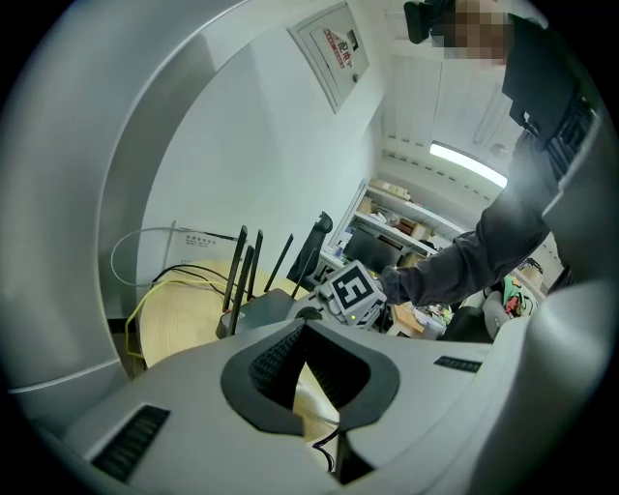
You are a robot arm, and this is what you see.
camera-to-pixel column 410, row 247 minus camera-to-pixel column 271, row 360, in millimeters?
Around 1944 mm deeper.
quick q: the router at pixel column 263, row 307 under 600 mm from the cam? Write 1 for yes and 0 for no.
1
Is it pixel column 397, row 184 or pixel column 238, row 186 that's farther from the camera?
Farther: pixel column 397, row 184
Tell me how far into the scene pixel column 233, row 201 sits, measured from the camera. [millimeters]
499 mm.
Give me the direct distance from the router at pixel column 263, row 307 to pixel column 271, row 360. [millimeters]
305 mm
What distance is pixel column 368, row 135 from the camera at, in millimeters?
Depth: 1631 mm.
